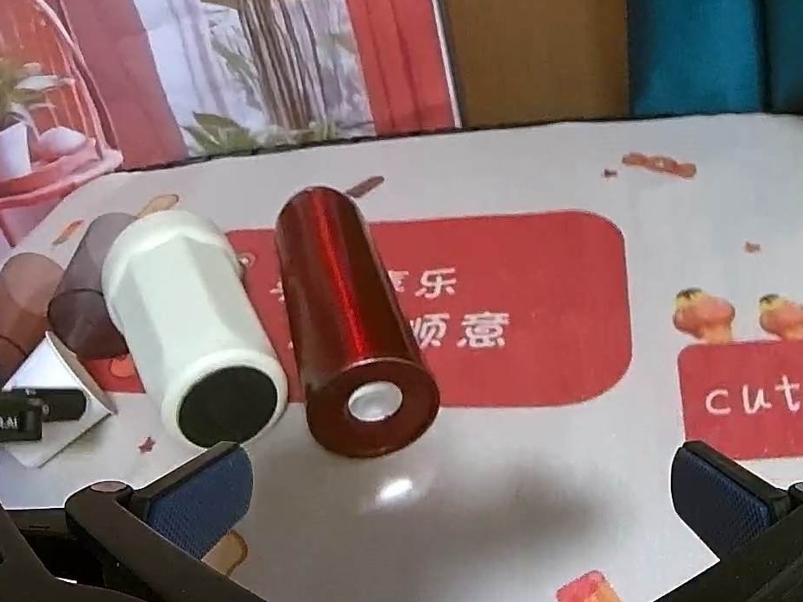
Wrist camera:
Quick one: is the red metallic cup under 0.089 m wide? (Y/N) Y
How far off is the red metallic cup from whoever took this picture? around 0.286 m
